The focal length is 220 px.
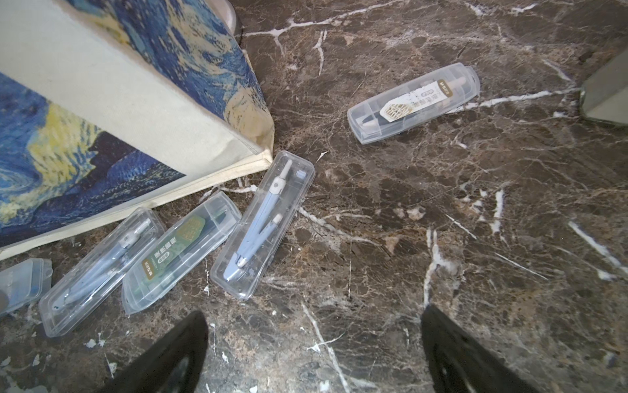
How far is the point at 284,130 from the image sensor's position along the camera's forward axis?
0.261 metres

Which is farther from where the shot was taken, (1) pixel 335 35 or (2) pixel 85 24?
(1) pixel 335 35

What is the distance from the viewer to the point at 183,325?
82 mm

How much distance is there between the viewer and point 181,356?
3.09 inches

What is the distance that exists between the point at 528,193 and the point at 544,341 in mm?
112

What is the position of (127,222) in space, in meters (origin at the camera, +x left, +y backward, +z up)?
(0.205, -0.242, -0.028)

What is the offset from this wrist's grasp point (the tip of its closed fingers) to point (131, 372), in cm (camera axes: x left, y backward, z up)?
(5.3, 3.2, 0.3)

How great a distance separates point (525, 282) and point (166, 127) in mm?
297

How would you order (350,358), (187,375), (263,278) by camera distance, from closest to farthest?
(187,375) → (350,358) → (263,278)

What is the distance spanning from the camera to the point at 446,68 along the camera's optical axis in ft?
0.755

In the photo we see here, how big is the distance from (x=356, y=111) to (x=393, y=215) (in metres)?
0.107

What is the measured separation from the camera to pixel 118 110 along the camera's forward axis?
0.404ft

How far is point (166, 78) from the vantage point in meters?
0.120

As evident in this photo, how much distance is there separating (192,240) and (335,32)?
295 mm

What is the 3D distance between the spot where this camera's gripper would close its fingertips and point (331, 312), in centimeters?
11.3

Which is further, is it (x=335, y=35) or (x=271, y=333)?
(x=335, y=35)

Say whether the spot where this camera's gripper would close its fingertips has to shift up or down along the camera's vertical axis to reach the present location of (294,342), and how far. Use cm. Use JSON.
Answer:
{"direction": "down", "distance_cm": 7.1}

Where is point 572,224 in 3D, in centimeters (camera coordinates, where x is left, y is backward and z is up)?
(-22.2, -18.7, -2.4)

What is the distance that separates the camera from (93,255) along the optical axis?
0.235m

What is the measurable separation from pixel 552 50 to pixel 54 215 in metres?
0.494

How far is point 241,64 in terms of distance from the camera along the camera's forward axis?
0.204 meters

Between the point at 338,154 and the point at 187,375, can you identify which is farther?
the point at 338,154

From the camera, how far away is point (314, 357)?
18.9 cm

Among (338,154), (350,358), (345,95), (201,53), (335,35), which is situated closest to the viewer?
(201,53)

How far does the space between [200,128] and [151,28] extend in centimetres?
6.1

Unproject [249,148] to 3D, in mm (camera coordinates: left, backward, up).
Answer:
(58, -203, 40)

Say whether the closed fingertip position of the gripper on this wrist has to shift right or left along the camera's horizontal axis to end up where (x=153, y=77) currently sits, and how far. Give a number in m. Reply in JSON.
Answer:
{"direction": "left", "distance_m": 0.084}
